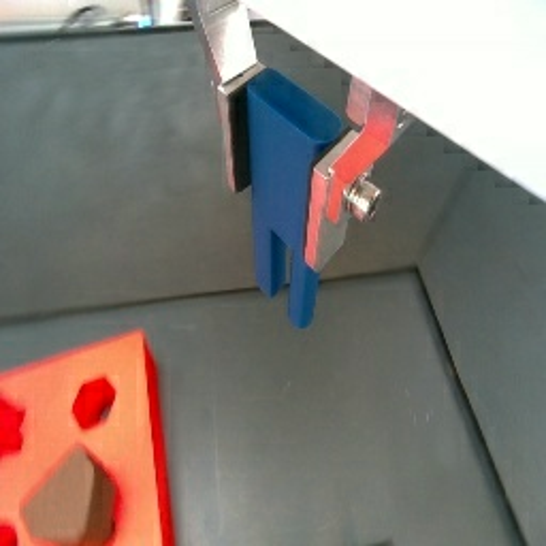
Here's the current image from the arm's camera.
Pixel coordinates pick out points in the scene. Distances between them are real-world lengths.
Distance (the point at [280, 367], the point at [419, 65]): 0.300 m
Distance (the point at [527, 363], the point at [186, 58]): 0.393 m
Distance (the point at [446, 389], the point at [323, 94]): 0.265 m
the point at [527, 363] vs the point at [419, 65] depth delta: 0.232 m
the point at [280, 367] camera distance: 0.348 m
